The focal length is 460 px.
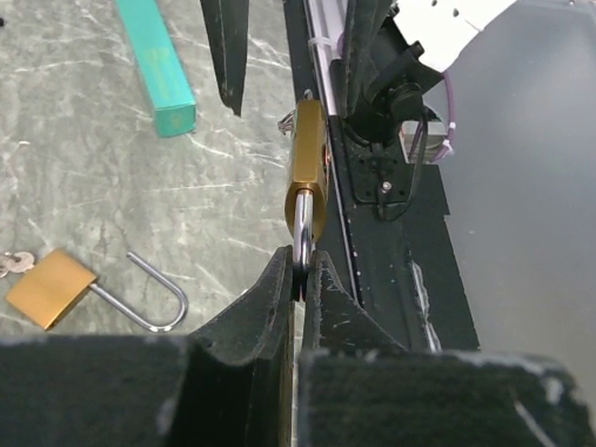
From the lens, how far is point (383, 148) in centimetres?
52.2

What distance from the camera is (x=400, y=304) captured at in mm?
462

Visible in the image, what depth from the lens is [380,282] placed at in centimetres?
46.8

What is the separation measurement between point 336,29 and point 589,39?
43.9 cm

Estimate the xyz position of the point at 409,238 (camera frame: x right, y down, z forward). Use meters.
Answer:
(0.121, 0.016, 0.492)

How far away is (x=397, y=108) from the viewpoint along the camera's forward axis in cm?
43.1

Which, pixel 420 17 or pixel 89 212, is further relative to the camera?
pixel 89 212

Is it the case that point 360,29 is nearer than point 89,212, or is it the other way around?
point 360,29

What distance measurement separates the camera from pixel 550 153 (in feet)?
1.92

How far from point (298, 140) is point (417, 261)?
376 mm

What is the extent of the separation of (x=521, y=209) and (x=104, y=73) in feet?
1.66

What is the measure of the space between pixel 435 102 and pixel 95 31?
1.372 feet

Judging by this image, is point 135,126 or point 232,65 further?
point 135,126

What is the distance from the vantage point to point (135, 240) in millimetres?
441

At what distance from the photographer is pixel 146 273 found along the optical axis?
431 mm

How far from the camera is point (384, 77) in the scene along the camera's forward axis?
412 mm

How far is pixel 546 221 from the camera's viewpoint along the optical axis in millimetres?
538

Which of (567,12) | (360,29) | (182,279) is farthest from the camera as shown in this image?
(567,12)

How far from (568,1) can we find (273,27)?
52.9 cm

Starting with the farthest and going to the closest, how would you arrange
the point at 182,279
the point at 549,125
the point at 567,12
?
1. the point at 567,12
2. the point at 549,125
3. the point at 182,279

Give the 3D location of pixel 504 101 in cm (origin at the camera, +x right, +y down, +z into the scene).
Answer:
(28.4, -16.7, 60.8)

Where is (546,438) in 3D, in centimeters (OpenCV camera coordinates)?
(1.6, 1.4, 3.0)

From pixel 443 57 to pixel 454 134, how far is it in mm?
182
